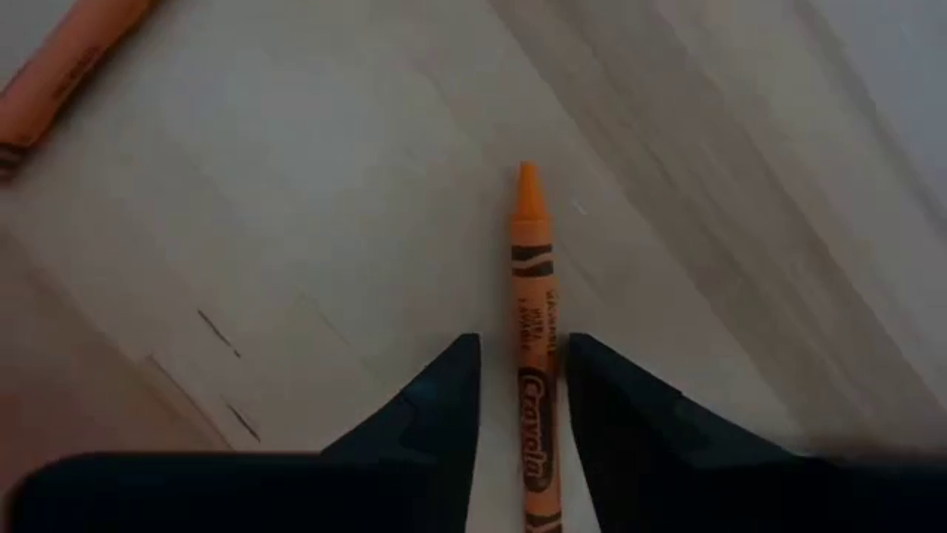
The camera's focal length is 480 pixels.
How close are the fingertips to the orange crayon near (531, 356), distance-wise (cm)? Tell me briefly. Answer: Around 0.9 centimeters, I'd say.
